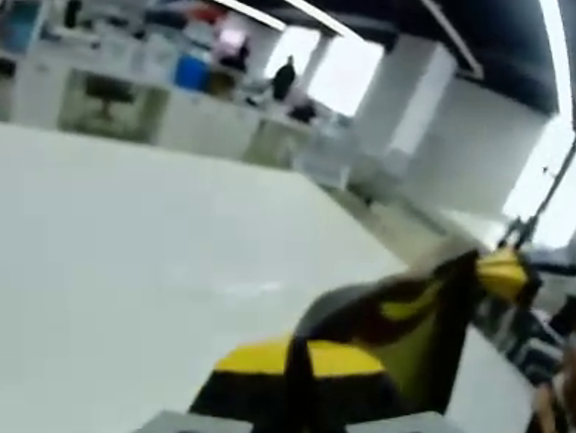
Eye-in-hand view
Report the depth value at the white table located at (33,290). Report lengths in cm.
It's roughly 31.4 cm from the lens.

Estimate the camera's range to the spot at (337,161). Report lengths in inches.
Roughly 101.3 in.

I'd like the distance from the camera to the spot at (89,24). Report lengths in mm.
3652 mm or so.

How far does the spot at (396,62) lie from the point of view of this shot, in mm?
About 4076 mm.

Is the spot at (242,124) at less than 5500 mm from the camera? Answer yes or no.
yes

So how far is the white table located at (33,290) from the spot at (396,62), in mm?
I'd say 4861 mm.

